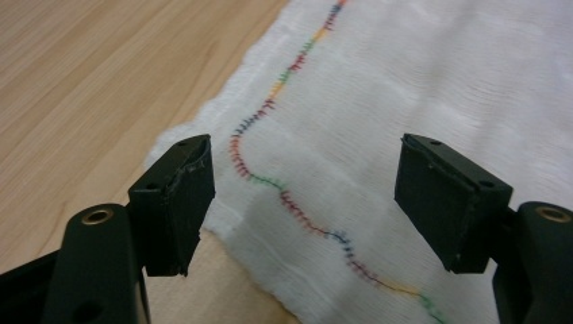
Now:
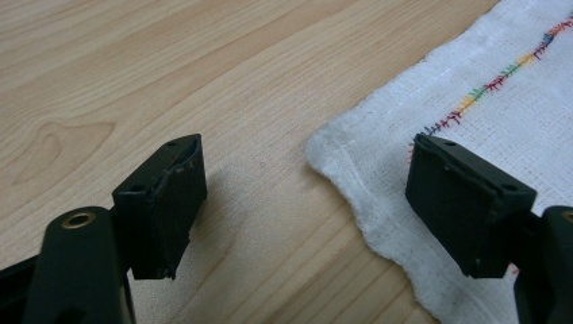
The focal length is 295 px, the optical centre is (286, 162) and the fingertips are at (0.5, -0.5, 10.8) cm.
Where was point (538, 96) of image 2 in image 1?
[327, 64]
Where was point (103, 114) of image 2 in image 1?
out of view
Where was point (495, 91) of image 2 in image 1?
[298, 70]
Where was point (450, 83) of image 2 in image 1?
[264, 75]
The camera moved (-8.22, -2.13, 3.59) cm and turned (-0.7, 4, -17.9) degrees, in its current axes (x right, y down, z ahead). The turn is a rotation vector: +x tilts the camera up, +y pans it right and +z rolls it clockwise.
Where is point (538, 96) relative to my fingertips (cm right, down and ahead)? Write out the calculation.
Same point in image 1: (327, 64)
Lens distortion: small
With the camera's turn undone = (327, 64) rotated by (0.7, -4, 17.9) degrees = (335, 75)
Parallax in x = 335 - 538 = -203 px
Pixels from centre = 335 - 286 = 49 px
Depth = (focal length * move right - pixels from centre * move ahead) / parallax = (295 * (-8.22) - 49 * 3.59) / (-203) = (-2424.9 - 175.91) / (-203) = -2600.81 / (-203) = 12.8 cm
Right of the camera: about 11.1 cm
Down from the camera: about -2.9 cm
Offset = (right, down, depth) - fingertips = (11.1, -2.9, 12.8) - (0.5, -0.5, 10.8) = (10.6, -2.4, 2.0) cm
Between the fingers? no
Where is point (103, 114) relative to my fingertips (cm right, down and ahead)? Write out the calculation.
Same point in image 1: out of view, so can't triangulate
Estimated depth: about 11.5 cm
Right of the camera = (x - centre x) * depth / focal length = (103 - 286) * 11.5 / 295 = -7.1 cm
Down from the camera = (y - centre y) * depth / focal length = (114 - 162) * 11.5 / 295 = -1.9 cm
Offset = (right, down, depth) - fingertips = (-7.1, -1.9, 11.5) - (0.5, -0.5, 10.8) = (-7.6, -1.4, 0.7) cm
Between the fingers? no
